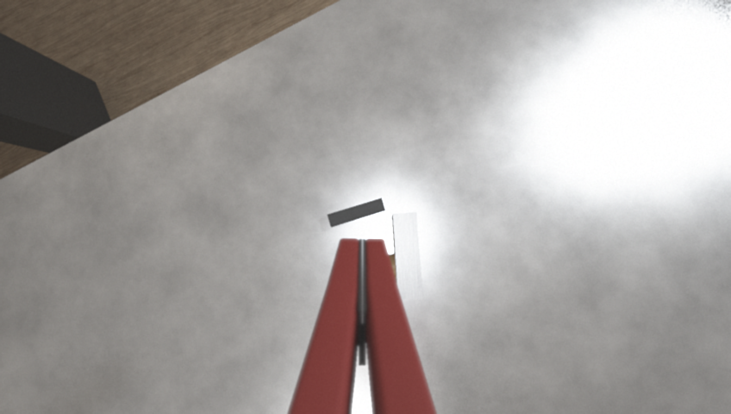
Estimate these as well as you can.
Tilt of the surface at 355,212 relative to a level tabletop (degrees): 0°
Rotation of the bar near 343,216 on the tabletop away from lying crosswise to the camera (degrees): 17°
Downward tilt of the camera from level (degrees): 83°
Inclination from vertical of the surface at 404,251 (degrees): 90°
